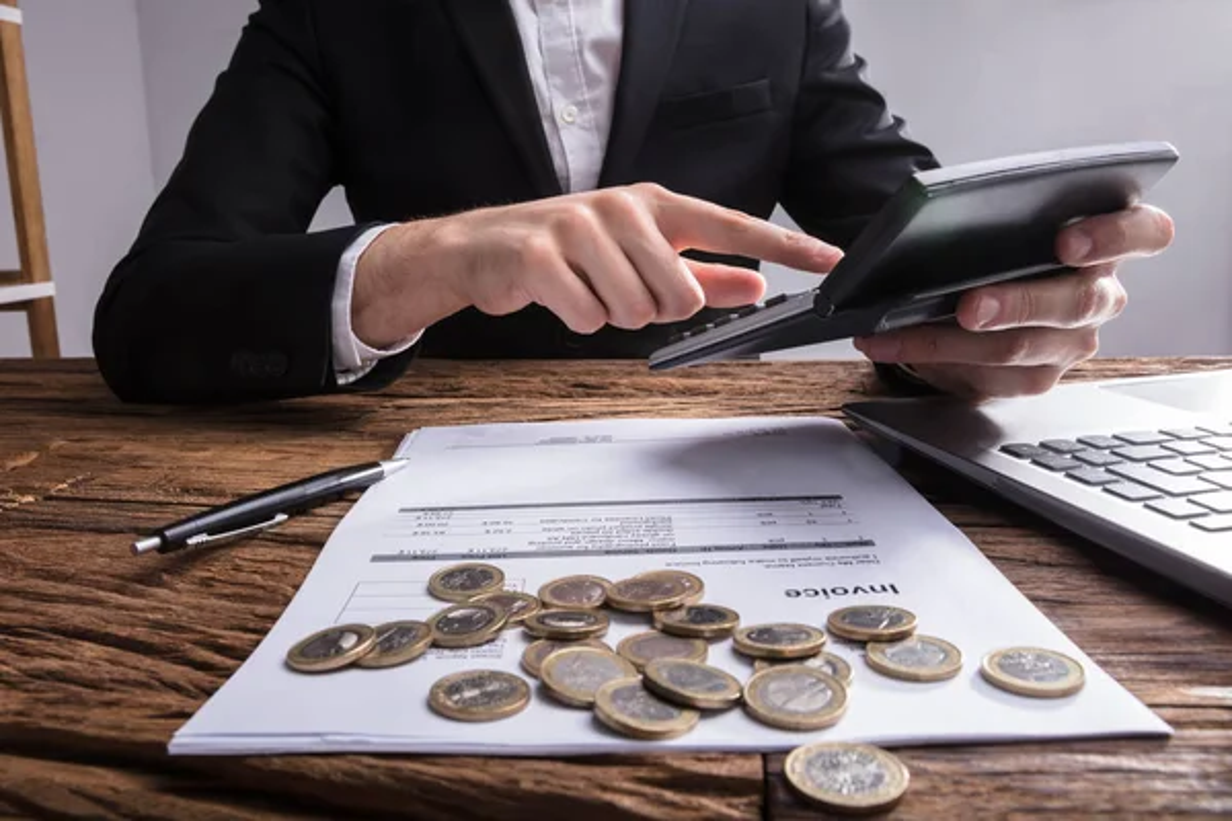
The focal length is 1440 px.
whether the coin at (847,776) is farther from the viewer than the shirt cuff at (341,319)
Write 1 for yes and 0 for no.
0

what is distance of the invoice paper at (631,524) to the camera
Maybe 427 millimeters.

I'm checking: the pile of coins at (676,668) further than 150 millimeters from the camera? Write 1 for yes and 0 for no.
1

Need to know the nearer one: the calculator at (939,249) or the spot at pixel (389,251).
The calculator at (939,249), by the look of it.

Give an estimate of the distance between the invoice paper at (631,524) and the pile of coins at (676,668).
~102 millimeters

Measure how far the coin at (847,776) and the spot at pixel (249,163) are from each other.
Estimated: 611 millimeters.

